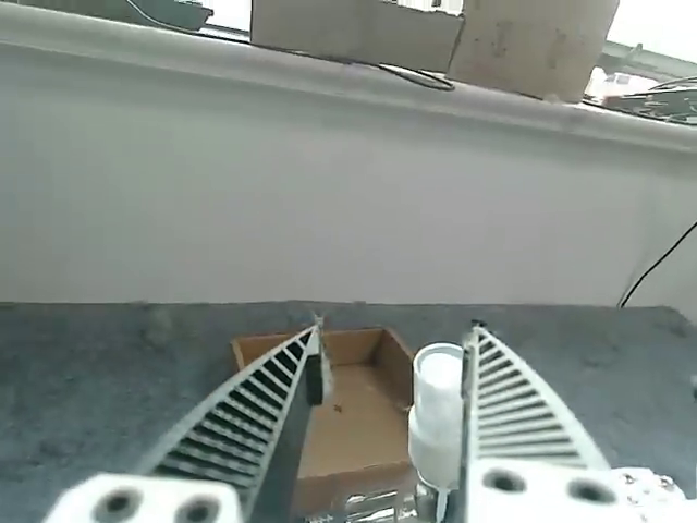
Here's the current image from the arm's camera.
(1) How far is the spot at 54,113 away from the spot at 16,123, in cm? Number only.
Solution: 3.2
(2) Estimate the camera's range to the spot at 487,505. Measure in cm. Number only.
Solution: 7.0
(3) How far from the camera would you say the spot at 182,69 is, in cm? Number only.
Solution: 38.0
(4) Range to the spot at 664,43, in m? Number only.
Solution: 0.629
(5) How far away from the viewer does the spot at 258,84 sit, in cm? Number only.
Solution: 43.6
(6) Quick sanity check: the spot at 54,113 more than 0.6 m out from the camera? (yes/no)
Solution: No
